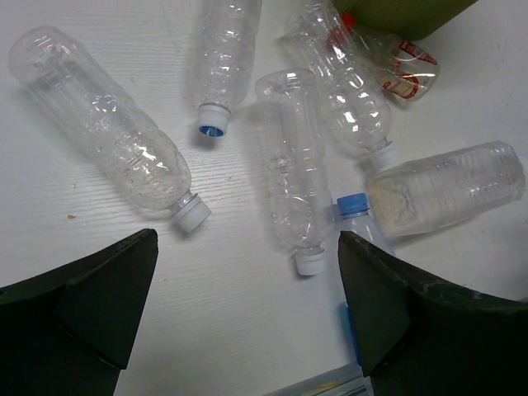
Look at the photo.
Between the white-capped bottle located at (223,65) and the blue cap located at (355,204), which would min() with key set to pixel x return, the white-capped bottle located at (223,65) or the blue cap located at (355,204)?
=> the white-capped bottle
To tow the blue cap located at (355,204) further from the centre of the photo, which side of it should the rope be tied to, right or left?
=> right
